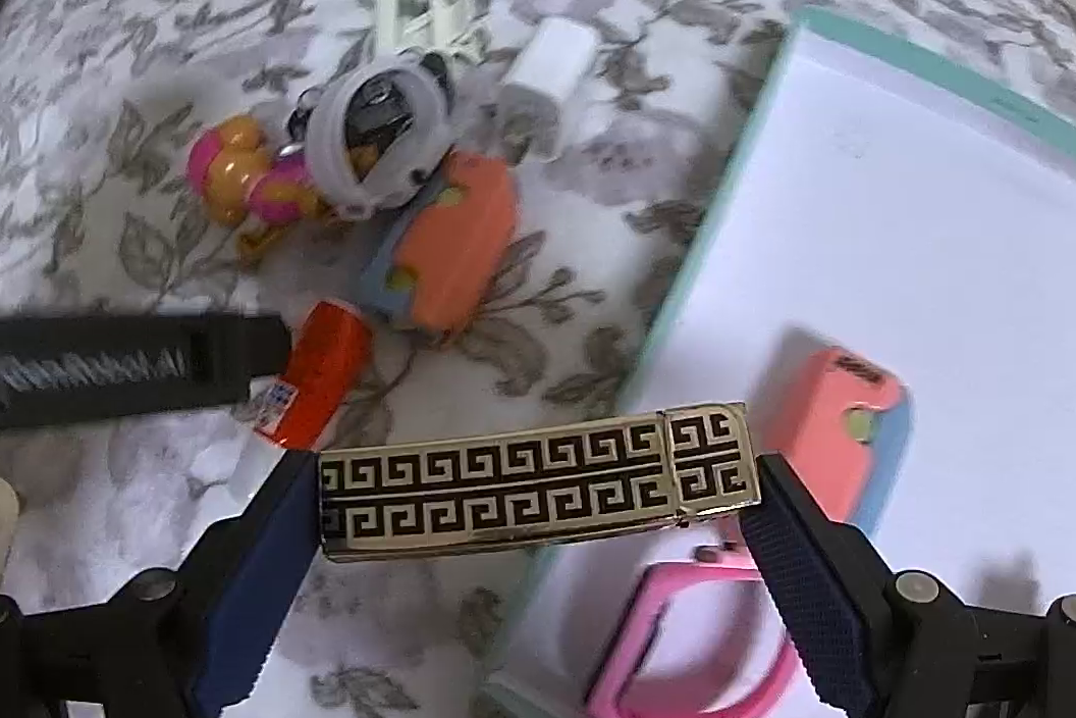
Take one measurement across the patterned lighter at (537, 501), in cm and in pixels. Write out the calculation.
True span ≈ 2.1 cm
Opposite edges: (529, 430), (543, 545)
Span in the image = √((543 - 529)² + (545 - 430)²) = 116 px
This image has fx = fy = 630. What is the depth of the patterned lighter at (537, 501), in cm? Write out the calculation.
Depth = focal length × true span / span in the image = 630 × 2.1 / 116 = 11.4 cm
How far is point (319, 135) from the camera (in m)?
0.21
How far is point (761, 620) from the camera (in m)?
0.16
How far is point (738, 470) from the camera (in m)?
0.10
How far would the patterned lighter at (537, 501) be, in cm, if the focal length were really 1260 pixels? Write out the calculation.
Depth = focal length × true span / span in the image = 1260 × 2.1 / 116 = 22.8 cm
